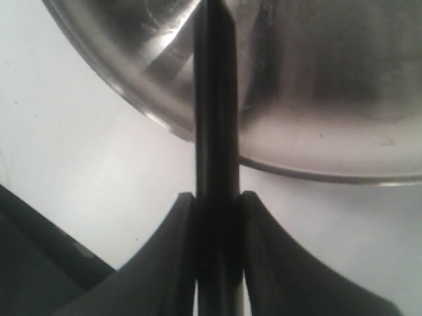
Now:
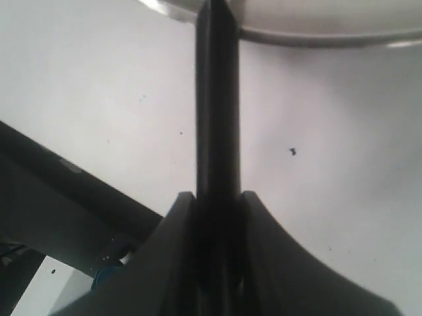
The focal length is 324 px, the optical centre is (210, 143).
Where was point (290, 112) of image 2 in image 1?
[304, 234]
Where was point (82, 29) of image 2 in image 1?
[131, 152]
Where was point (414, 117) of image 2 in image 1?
[411, 248]
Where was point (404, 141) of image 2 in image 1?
[405, 268]
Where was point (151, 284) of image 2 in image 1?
on the gripper
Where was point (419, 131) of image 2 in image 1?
[416, 260]
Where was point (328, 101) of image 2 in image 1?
[337, 228]
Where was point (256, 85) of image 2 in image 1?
[275, 209]
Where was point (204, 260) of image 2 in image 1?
moved
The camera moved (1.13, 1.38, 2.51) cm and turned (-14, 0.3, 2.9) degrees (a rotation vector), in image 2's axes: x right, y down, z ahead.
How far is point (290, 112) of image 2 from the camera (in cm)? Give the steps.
In image 1: (304, 234)
Lens distortion: small
Without the rotation = (304, 234) rotated by (14, -0.3, -2.9) degrees = (301, 148)
Shift in y = 148 − 112 = 36 px
Pixels from centre = 148 − 143 = 5 px
Depth = (focal length × move down − pixels from centre × move ahead) ÷ shift = (324 × 1.38 − 5 × 2.51) ÷ 36 = (447.12 − 12.55) ÷ 36 = 434.57 ÷ 36 = 12.1 cm
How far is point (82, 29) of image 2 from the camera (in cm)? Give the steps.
In image 1: (131, 152)
Lens distortion: small
Without the rotation = (131, 152) rotated by (14, -0.3, -2.9) degrees = (126, 76)
Shift in y = 76 − 29 = 47 px
Pixels from centre = 76 − 143 = -67 px
Depth = (focal length × move down − pixels from centre × move ahead) ÷ shift = (324 × 1.38 − (-67) × 2.51) ÷ 47 = (447.12 − (-168.17)) ÷ 47 = 615.29 ÷ 47 = 13.1 cm
